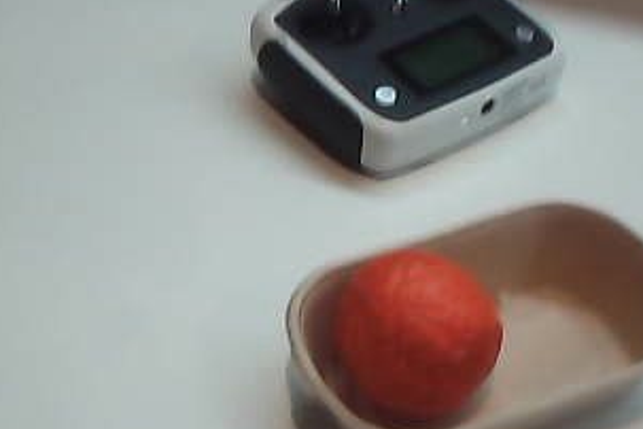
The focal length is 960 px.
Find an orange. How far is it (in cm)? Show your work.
Pixel: (416, 321)
Edges: (358, 267), (471, 394)
Size in pixels = √((471 - 358)² + (394 - 267)²) = 170 px
Physical size ≈ 7.4 cm
Distance from the camera = focal length × physical size / size in pixels = 960 × 7.4 / 170 = 41.8 cm
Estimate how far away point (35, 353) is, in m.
0.48
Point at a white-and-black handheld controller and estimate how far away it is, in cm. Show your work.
Pixel: (397, 58)
Edges: (277, 107), (514, 2)
Size in pixels = √((514 - 277)² + (107 - 2)²) = 259 px
Physical size ≈ 17.4 cm
Distance from the camera = focal length × physical size / size in pixels = 960 × 17.4 / 259 = 64.5 cm
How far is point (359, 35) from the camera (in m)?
0.60
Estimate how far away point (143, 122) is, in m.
0.61
